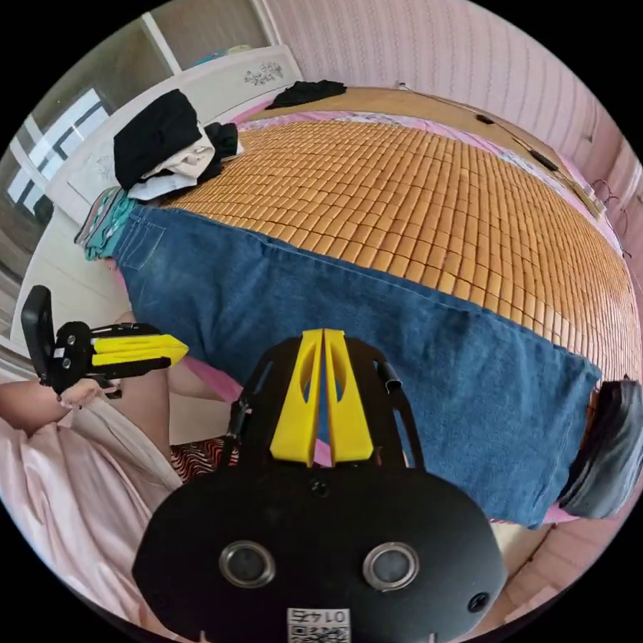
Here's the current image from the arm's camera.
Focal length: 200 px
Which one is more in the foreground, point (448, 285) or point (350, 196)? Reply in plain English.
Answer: Of point (448, 285) and point (350, 196), the shallower in depth is point (448, 285).
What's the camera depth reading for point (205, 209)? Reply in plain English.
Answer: The z-distance from the camera to point (205, 209) is 43.5 cm.
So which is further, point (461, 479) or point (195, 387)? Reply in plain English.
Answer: Between point (195, 387) and point (461, 479), the one that lies farther from the camera is point (195, 387).
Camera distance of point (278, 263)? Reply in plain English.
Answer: Point (278, 263) has a depth from the camera of 28.8 cm.
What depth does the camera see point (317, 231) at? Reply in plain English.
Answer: The depth of point (317, 231) is 32.8 cm.
